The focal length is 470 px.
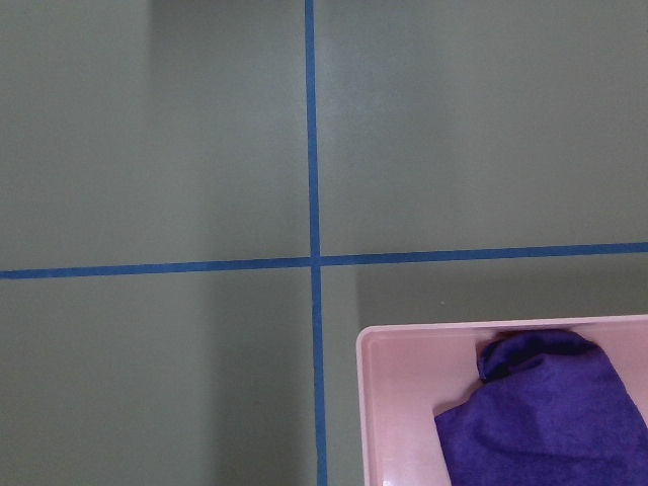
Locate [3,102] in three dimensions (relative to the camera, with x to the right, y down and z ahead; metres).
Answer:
(-0.382, -0.165, 0.553)

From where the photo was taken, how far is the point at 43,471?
468mm

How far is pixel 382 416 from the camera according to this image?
1.480 feet

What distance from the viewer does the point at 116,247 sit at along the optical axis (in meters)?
0.51

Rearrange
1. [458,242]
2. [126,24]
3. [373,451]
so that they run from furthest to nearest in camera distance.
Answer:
[126,24], [458,242], [373,451]

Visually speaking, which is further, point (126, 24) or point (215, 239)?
point (126, 24)

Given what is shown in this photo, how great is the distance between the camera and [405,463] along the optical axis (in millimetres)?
443

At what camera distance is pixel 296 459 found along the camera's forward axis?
0.45m

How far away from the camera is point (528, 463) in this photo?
0.42 m

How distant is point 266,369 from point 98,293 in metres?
0.20

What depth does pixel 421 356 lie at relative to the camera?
1.503 feet

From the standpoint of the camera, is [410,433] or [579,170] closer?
[410,433]

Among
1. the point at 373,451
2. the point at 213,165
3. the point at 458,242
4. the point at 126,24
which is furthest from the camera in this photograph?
the point at 126,24

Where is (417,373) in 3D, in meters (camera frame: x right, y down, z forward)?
(0.090, 0.128, 0.456)

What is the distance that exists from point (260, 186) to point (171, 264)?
12.6cm

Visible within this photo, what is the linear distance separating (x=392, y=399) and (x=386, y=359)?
38 mm

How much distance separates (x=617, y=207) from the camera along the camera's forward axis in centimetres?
47.3

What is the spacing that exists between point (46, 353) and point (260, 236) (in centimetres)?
25.7

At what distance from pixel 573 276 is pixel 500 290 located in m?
0.07

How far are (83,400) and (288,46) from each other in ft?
1.45

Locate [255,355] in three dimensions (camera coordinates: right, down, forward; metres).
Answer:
(-0.070, 0.116, 0.474)

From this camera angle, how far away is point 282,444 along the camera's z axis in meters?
0.46
